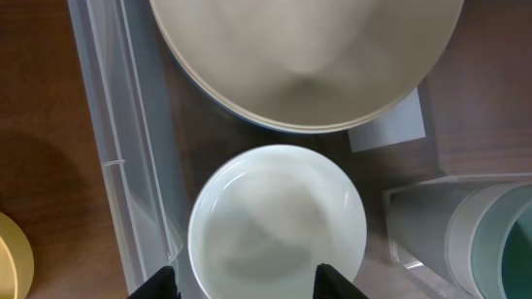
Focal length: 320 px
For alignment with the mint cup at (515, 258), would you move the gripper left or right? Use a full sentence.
The mint cup at (515, 258) lies to the gripper's right.
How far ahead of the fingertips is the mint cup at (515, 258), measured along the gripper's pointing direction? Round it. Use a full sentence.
Along where the gripper points, the separation between its tips and the mint cup at (515, 258) is 0.09 m.
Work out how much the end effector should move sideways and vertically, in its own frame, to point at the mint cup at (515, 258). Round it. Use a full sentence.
The in-plane displacement from the gripper axis to the mint cup at (515, 258) amounts to 0.18 m right and 0.08 m down.
